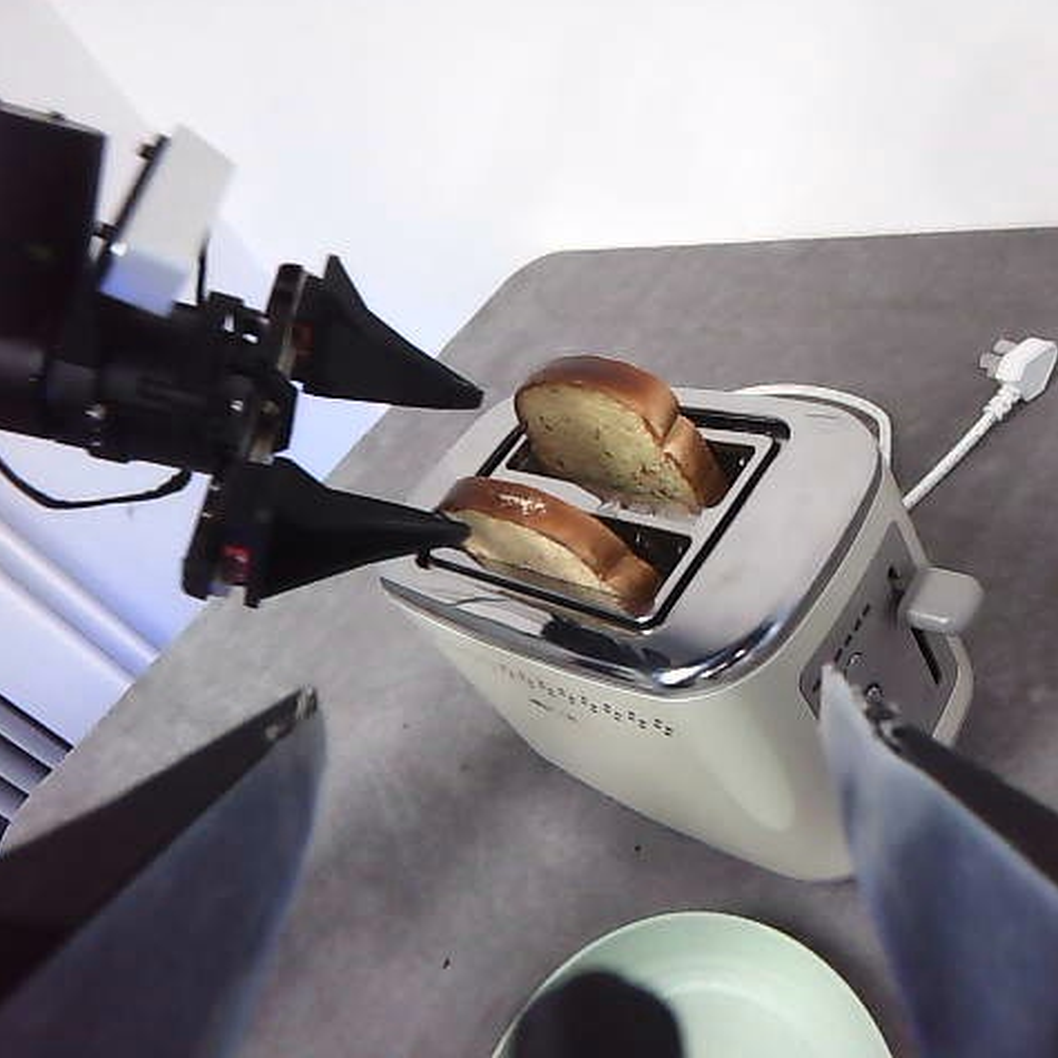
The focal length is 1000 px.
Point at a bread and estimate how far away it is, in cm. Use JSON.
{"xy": [604, 424], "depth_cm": 45.8}
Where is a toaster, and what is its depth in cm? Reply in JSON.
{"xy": [676, 702], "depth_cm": 37.8}
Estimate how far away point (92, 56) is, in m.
1.367
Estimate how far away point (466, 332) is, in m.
1.092
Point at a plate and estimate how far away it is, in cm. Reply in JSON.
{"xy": [749, 992], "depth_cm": 44.7}
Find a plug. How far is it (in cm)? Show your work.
Pixel: (1021, 366)
Endpoints: (999, 343), (1048, 378)
Size in pixels = sqrt((1048 - 999)^2 + (378 - 343)^2) = 60 px
Real size: about 3.7 cm
Distance from the camera = focal length * real size / size in pixels = 1000 * 3.7 / 60 = 61.7 cm
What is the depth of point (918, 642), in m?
0.434
